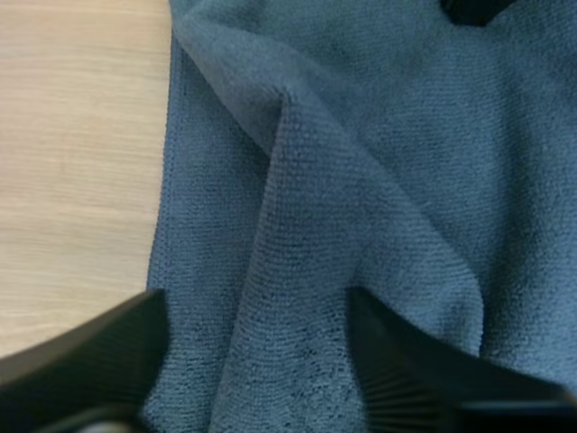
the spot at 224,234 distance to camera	14cm
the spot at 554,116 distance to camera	14cm
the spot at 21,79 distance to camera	17cm
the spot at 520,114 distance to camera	14cm
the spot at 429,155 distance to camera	14cm
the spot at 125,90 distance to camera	17cm
